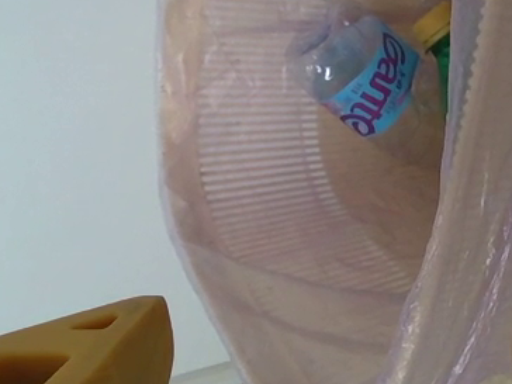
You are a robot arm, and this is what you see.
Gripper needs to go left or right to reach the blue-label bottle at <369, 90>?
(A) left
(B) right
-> B
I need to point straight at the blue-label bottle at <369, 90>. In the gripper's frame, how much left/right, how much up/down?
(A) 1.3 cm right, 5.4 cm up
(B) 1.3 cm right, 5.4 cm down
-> B
